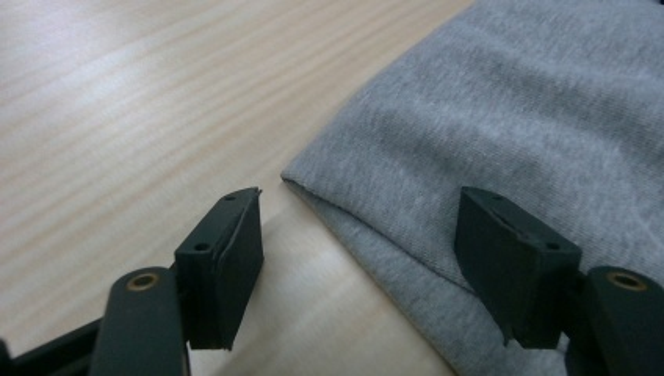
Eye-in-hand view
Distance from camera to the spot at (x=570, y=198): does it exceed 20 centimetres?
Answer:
No
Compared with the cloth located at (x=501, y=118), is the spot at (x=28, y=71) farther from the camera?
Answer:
Yes
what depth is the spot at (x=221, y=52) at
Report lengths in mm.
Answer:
155 millimetres
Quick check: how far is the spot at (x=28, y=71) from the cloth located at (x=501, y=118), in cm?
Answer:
19.3 centimetres
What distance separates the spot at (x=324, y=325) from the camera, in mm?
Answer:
100 millimetres
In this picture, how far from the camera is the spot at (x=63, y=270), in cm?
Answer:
10.5 centimetres
